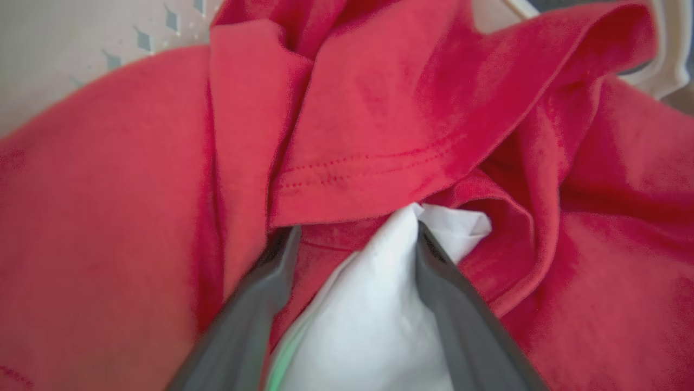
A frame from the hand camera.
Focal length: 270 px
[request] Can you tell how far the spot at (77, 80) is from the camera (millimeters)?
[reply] 86 millimeters
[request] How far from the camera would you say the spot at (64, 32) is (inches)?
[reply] 2.9 inches
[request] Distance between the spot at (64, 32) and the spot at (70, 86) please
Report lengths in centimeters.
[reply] 1.8 centimeters
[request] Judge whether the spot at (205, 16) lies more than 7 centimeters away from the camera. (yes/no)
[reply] Yes
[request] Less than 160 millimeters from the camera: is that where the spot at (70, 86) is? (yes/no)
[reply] Yes
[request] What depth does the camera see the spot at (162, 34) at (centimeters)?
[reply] 10.1 centimeters
